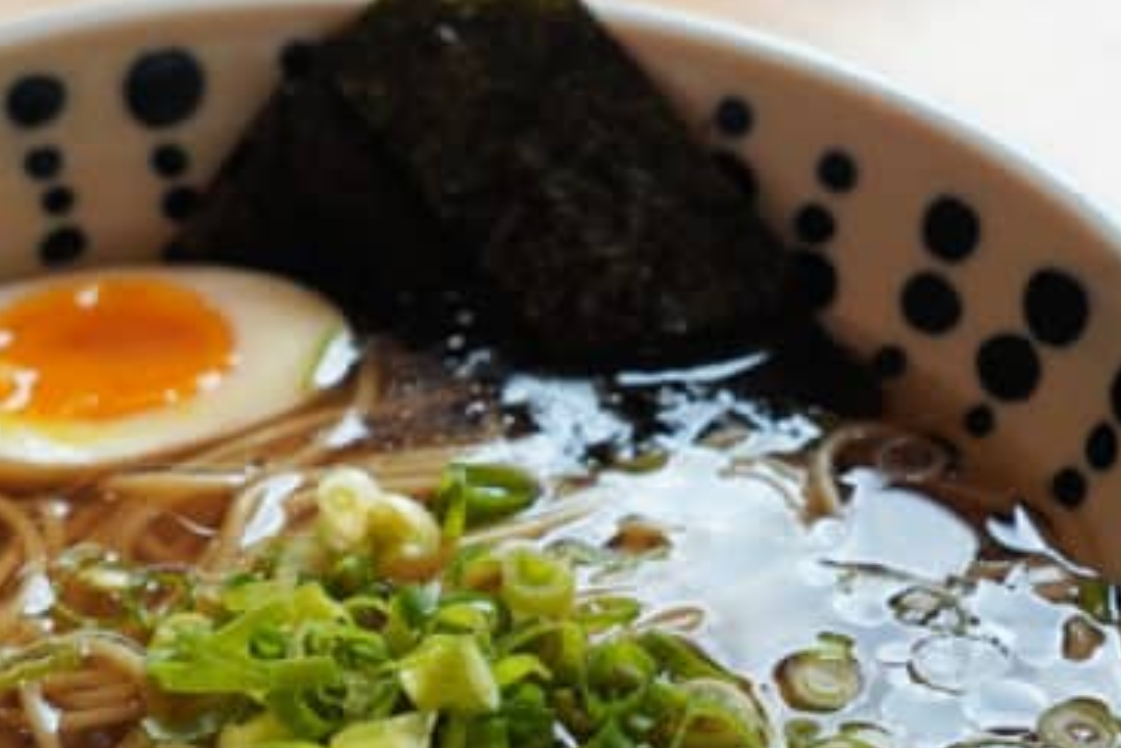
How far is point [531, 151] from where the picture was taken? about 39.3 cm
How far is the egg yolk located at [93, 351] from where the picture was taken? about 39.6 cm
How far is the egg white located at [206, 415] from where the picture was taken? about 39.1 cm
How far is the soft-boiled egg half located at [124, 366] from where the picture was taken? about 39.5 cm
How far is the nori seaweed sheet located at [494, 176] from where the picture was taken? about 39.5 cm
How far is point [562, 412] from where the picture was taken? about 39.3 cm
